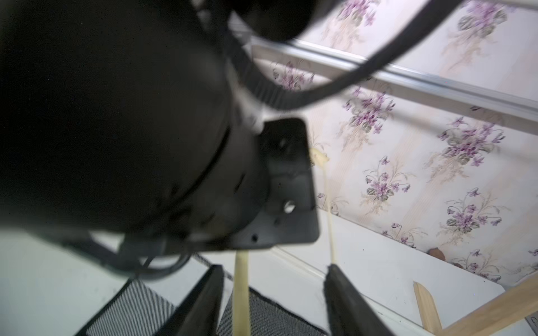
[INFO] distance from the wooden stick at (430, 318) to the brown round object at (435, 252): 248 millimetres.
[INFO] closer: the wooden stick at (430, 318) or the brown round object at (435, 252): The wooden stick.
